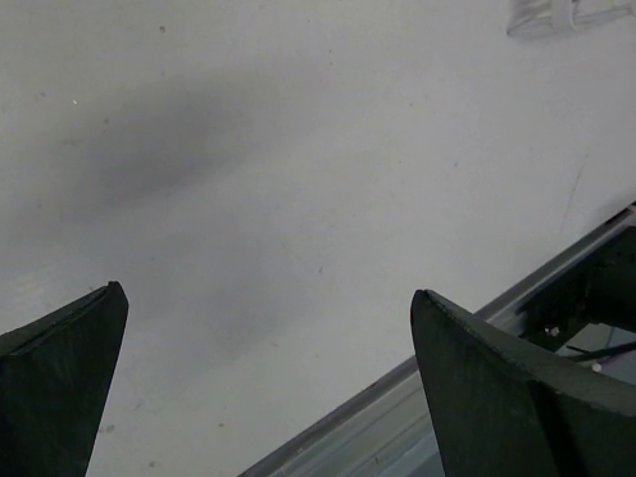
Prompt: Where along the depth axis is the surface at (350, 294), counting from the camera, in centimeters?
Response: 36.7 cm

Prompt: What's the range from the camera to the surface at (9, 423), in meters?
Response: 0.084 m

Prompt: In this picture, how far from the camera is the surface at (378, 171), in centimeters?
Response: 36.2 cm

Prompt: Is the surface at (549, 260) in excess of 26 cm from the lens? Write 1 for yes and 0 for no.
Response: 1

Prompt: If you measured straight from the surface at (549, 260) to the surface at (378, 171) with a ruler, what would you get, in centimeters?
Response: 24.9 cm

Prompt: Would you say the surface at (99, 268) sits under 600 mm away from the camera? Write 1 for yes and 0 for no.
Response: 1

